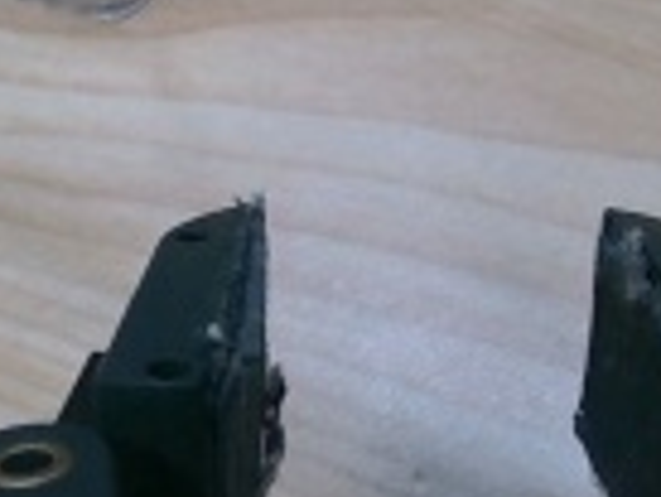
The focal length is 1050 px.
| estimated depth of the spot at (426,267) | 5.7 inches |
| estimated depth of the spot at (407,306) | 5.6 inches |
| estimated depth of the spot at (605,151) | 6.0 inches |
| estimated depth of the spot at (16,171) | 6.4 inches |
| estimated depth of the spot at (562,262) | 5.6 inches |
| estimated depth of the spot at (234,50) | 6.7 inches |
